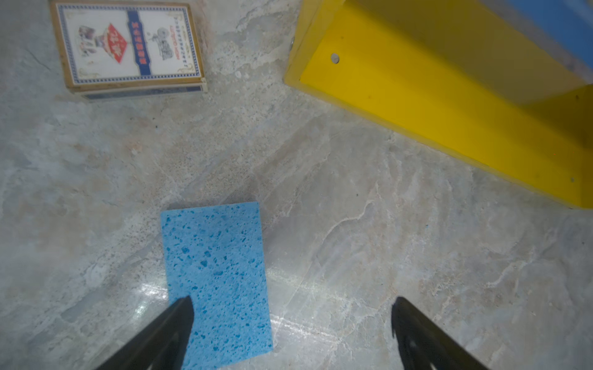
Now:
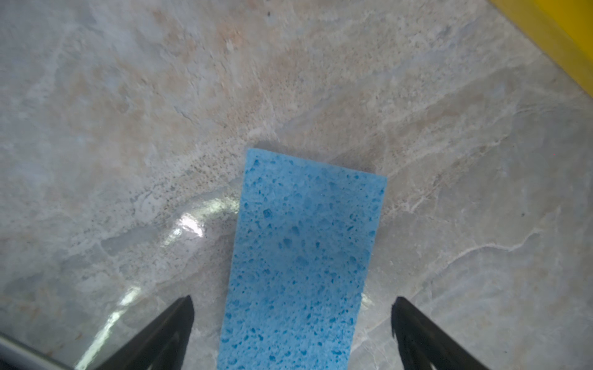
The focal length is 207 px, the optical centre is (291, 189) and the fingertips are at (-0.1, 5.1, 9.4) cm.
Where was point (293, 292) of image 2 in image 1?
[218, 295]
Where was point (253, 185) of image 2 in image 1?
[169, 234]
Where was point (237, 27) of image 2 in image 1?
[137, 139]
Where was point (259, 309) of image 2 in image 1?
[197, 316]
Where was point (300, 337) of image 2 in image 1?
[232, 325]
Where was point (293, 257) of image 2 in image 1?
[210, 272]
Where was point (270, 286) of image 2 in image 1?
[200, 297]
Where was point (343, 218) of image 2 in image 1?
[237, 235]
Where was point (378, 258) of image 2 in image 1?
[276, 252]
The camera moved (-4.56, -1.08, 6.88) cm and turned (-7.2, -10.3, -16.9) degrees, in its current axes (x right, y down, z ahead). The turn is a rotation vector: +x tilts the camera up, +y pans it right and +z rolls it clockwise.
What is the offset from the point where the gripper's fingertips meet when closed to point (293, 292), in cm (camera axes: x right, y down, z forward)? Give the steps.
Same point in image 1: (218, 295)
Lens distortion: small
With the camera's turn undone = (218, 295) rotated by (7.2, 10.3, 16.9) degrees = (239, 242)
Disparity in x = 239 - 293 = -54 px
Pixels from centre = 239 - 291 = -52 px
Depth = (focal length * move right - pixels from centre * move ahead) / disparity = (207 * (-4.56) - (-52) * 6.88) / (-54) = (-943.92 - (-357.76)) / (-54) = -586.16 / (-54) = 10.9 cm
Right of the camera ≈ 0.1 cm
Down from the camera ≈ 5.0 cm
From the fingertips = (right, down, depth) - fingertips = (0.1, 5.0, 10.9) - (-0.1, 5.1, 9.4) = (0.2, -0.1, 1.5) cm
Is that point where the fingertips would close? maybe
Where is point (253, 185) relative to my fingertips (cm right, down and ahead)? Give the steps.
Same point in image 1: (169, 234)
Lens distortion: small
With the camera's turn undone = (169, 234) rotated by (7.2, 10.3, 16.9) degrees = (212, 176)
Disparity in x = 212 - 253 = -41 px
Pixels from centre = 212 - 291 = -79 px
Depth = (focal length * move right - pixels from centre * move ahead) / disparity = (207 * (-4.56) - (-79) * 6.88) / (-41) = (-943.92 - (-543.52)) / (-41) = -400.4 / (-41) = 9.8 cm
Right of the camera = (x - centre x) * depth / focal length = (253 - 291) * 9.8 / 207 = -1.8 cm
Down from the camera = (y - centre y) * depth / focal length = (185 - 189) * 9.8 / 207 = -0.2 cm
From the fingertips = (right, down, depth) - fingertips = (-1.8, -0.2, 9.8) - (-0.1, 5.1, 9.4) = (-1.7, -5.3, 0.4) cm
Is that point where the fingertips would close? no
